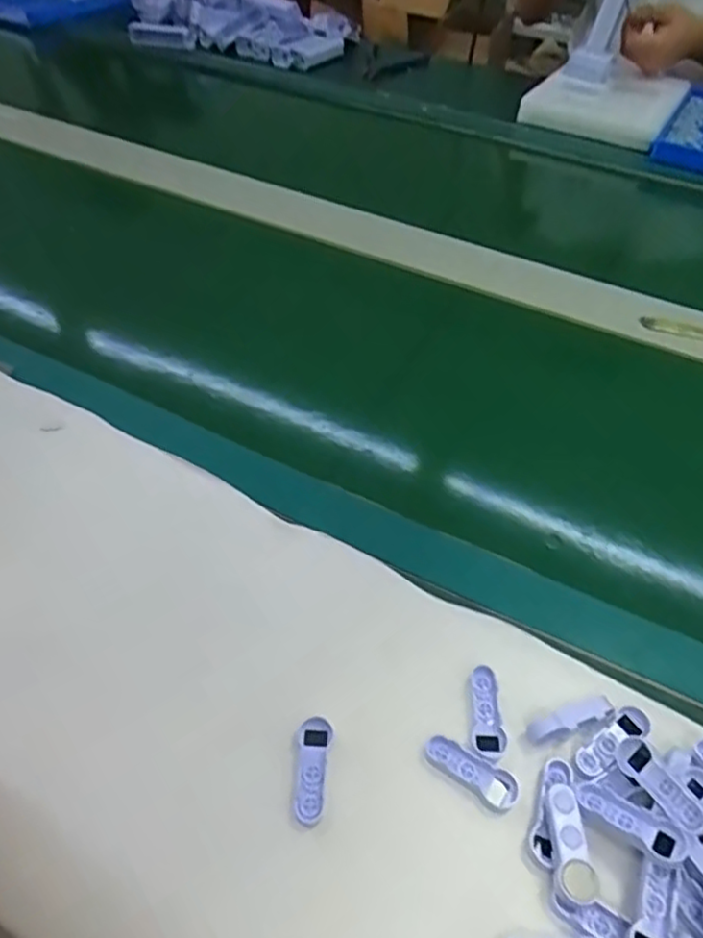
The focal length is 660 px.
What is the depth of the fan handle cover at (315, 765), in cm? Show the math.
Edge pixels: (317, 717), (302, 826)
Actual size ≈ 5.6 cm
Size in the image = √((317 − 302)² + (826 − 717)²) = 110 px
Distance from the camera = focal length × actual size ÷ size in the image = 660 × 5.6 ÷ 110 = 33.6 cm
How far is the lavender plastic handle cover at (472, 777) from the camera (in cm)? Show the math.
Edge pixels: (430, 738), (515, 802)
Actual size ≈ 5.4 cm
Size in the image = √((515 − 430)² + (802 − 738)²) = 106 px
Distance from the camera = focal length × actual size ÷ size in the image = 660 × 5.4 ÷ 106 = 33.6 cm
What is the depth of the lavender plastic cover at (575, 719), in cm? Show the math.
Edge pixels: (526, 735), (610, 703)
Actual size ≈ 4.8 cm
Size in the image = √((610 − 526)² + (735 − 703)²) = 90 px
Distance from the camera = focal length × actual size ÷ size in the image = 660 × 4.8 ÷ 90 = 35.2 cm
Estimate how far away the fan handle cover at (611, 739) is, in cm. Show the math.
Edge pixels: (577, 771), (643, 713)
Actual size ≈ 4.6 cm
Size in the image = √((643 − 577)² + (771 − 713)²) = 88 px
Distance from the camera = focal length × actual size ÷ size in the image = 660 × 4.6 ÷ 88 = 34.5 cm
